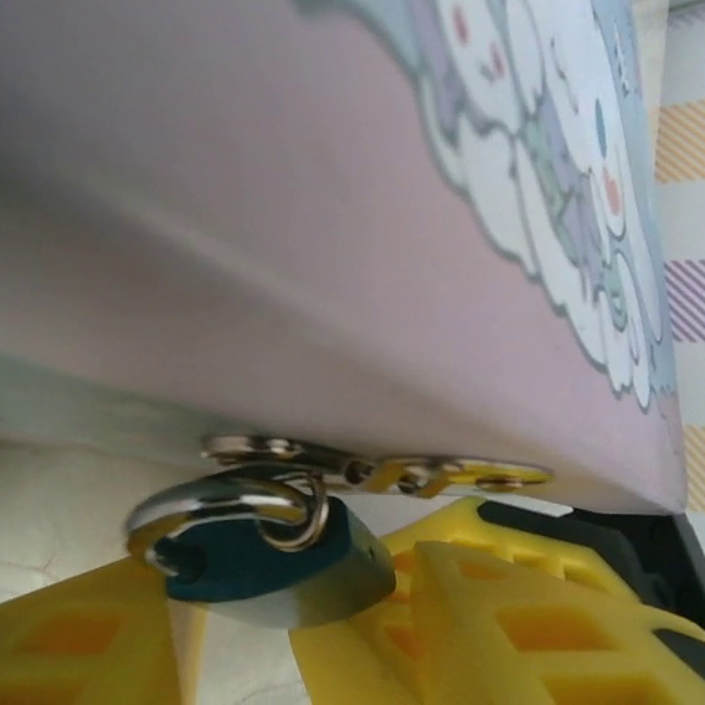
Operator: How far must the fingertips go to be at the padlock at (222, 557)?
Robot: 26 mm
